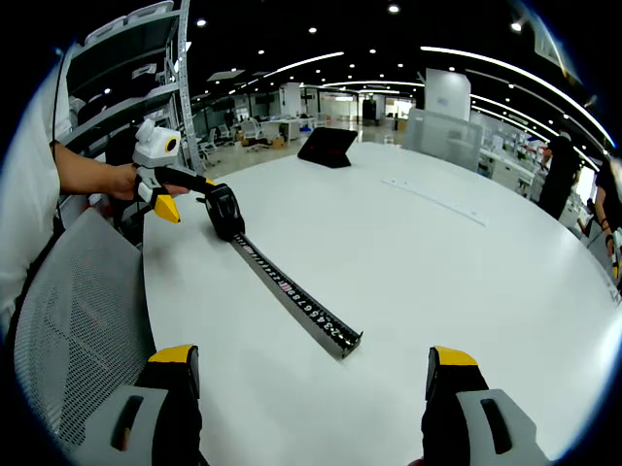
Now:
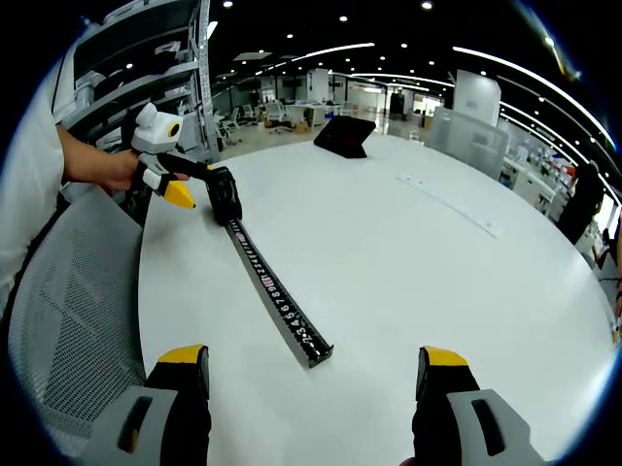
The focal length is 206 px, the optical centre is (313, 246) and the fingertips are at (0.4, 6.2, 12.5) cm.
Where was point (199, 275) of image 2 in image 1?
[212, 288]
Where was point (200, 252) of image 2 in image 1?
[208, 267]
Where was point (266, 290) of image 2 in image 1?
[287, 294]
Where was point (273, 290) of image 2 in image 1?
[293, 294]
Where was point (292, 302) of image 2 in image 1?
[313, 301]
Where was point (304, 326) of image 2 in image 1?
[330, 321]
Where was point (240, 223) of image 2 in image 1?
[245, 237]
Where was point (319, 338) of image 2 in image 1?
[347, 329]
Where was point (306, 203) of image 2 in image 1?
[304, 212]
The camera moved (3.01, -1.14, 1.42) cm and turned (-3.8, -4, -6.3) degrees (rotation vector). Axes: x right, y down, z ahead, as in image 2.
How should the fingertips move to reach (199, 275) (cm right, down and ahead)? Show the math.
In image 1: (212, 288)
Lens distortion: too large to triangulate
Depth ≈ 23.2 cm
Right of the camera ≈ -14.5 cm
Down from the camera ≈ 3.6 cm
From the fingertips = (right, down, depth) - fingertips = (-14.5, 3.6, 23.2) - (0.4, 6.2, 12.5) = (-14.9, -2.6, 10.7) cm
Would closing now pinch that exact spot? no
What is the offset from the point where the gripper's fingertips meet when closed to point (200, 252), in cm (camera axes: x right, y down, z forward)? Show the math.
In image 1: (208, 267)
Lens distortion: too large to triangulate
Depth ≈ 26.1 cm
Right of the camera ≈ -16.0 cm
Down from the camera ≈ 0.9 cm
From the fingertips = (right, down, depth) - fingertips = (-16.0, 0.9, 26.1) - (0.4, 6.2, 12.5) = (-16.4, -5.3, 13.6) cm
Would closing now pinch that exact spot? no
